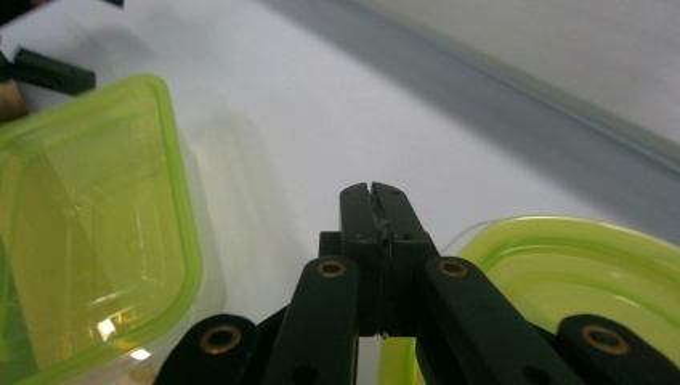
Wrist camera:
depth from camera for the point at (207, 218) 20.1 cm.
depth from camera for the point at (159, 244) 19.7 cm.
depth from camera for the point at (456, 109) 21.1 cm.
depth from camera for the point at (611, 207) 16.7 cm.
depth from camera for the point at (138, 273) 19.0 cm.
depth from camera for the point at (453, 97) 21.5 cm.
